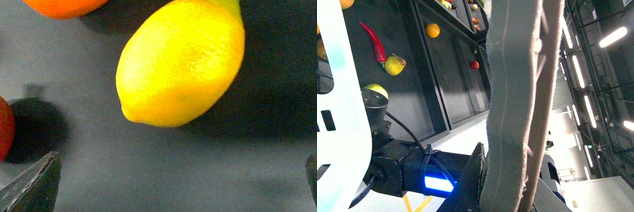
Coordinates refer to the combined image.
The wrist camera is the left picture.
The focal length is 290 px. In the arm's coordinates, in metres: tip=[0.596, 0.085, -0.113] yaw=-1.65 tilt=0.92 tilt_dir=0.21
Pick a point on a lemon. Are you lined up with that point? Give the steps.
Lemon: pixel (181, 59)
Where the gripper would land if it went straight down: (218, 180)
Gap right in the picture ≈ -0.005 m
Gap up in the picture ≈ 0.054 m
Picture right, in the arm's axes = (cos(yaw), sin(yaw)) = (cos(-1.65), sin(-1.65)) = (-0.079, -0.997)
Picture up, in the arm's axes = (-sin(yaw), cos(yaw)) = (0.997, -0.079)
Move = gap right × picture right + gap up × picture up = -0.005 × (-0.079, -0.997) + 0.054 × (0.997, -0.079) = (0.054, 0.001) m
New position = tip + move = (0.596, 0.085) + (0.054, 0.001) = (0.650, 0.086) m
Distance to move = √(0.054² + 0.001²) = 0.054 m
Lined up (within 0.02 m)? 0.054 ≥ 0.02, so no
